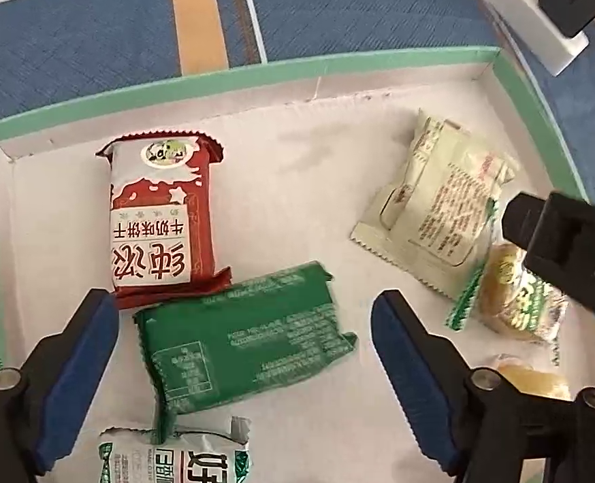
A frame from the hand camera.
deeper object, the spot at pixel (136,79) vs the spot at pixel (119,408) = spot at pixel (136,79)
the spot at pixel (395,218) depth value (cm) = 19.2
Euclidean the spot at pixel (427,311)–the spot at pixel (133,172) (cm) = 14.7
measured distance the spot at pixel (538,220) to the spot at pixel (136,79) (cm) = 19.7
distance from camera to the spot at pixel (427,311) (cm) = 19.4
